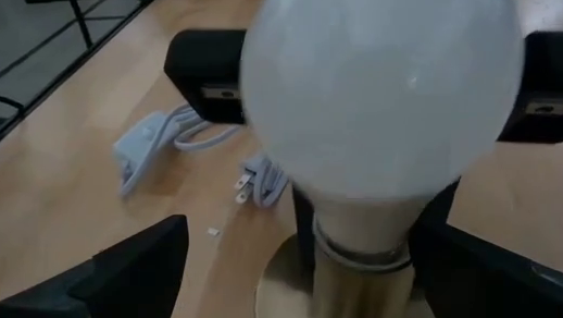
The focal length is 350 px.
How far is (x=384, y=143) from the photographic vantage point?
7.0cm

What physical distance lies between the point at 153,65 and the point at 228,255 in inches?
10.77

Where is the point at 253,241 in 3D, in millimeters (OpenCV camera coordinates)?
(-17, 50, 211)

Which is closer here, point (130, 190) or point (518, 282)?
point (518, 282)

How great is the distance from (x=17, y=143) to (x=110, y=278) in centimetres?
32.9

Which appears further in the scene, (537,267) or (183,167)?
(183,167)

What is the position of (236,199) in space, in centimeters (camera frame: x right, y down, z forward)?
(-3.0, 2.7, 23.1)

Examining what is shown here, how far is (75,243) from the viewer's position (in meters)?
0.223

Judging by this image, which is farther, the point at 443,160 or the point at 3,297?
the point at 3,297

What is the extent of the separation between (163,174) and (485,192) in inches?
8.67

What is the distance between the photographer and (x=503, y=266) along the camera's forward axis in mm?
73

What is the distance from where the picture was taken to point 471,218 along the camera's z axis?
0.213 metres

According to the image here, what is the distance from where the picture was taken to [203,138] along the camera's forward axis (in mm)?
288

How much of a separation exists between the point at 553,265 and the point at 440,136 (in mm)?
172

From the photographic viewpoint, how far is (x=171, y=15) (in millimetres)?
503

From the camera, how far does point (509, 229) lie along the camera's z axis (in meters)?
0.206

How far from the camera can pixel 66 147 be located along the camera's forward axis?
0.990ft

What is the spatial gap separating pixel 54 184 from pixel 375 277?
0.861 feet

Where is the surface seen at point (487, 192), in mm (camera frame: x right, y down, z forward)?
(128, 21, 226)

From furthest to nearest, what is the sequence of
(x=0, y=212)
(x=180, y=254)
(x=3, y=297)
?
(x=0, y=212)
(x=3, y=297)
(x=180, y=254)

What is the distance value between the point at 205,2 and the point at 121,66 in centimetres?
19.0

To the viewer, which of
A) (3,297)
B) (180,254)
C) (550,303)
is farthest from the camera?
(3,297)

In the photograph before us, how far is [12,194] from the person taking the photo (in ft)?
0.866
